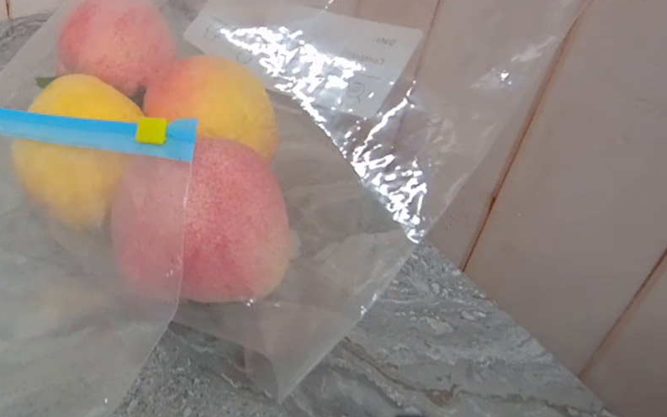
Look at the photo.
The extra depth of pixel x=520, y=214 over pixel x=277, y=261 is 11.4 cm.
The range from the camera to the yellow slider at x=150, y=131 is 22.7 cm.
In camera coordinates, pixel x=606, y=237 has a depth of 31.5 cm.
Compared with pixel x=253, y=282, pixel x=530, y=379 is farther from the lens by 7.1 cm.
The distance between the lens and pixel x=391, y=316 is 29.7 cm.
